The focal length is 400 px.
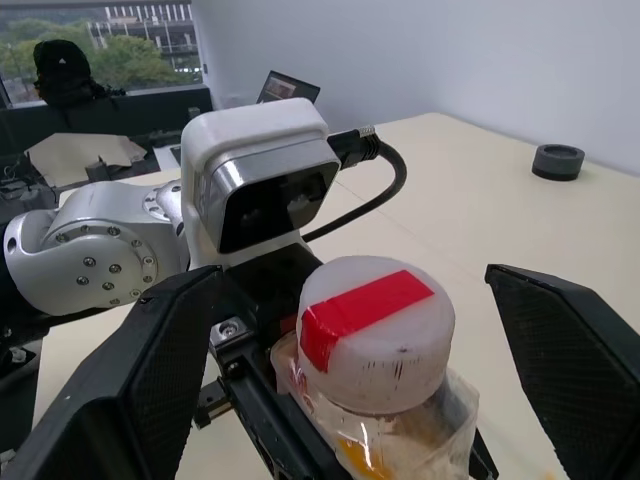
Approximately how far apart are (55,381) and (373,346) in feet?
0.997

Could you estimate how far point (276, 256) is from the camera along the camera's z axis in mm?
151

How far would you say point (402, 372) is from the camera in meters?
0.080

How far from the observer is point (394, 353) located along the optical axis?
0.256ft

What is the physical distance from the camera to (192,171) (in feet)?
0.376

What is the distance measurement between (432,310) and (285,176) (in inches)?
2.13

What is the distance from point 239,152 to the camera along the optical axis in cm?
10.9

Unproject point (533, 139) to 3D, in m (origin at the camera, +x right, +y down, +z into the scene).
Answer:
(0.359, -0.165, 0.642)

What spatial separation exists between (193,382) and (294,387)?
3.5cm

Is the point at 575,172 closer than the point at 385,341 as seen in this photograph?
No

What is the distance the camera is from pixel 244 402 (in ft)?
0.391

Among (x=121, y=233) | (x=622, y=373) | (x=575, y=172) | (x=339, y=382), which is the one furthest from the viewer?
(x=575, y=172)

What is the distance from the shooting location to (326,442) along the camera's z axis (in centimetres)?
9.8

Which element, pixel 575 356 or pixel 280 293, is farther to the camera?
pixel 280 293

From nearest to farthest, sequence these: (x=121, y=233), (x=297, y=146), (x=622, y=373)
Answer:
(x=622, y=373) → (x=297, y=146) → (x=121, y=233)

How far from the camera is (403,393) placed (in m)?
0.082

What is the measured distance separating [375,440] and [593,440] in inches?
1.63

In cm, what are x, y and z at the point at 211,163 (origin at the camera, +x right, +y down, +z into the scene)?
(-2.8, -2.1, 10.9)

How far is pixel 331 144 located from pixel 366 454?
0.306 feet

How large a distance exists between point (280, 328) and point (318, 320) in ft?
0.155

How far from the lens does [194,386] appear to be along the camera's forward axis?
0.080 meters

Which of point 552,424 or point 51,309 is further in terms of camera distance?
point 51,309

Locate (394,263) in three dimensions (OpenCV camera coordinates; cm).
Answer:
(2.0, 0.6, 9.9)
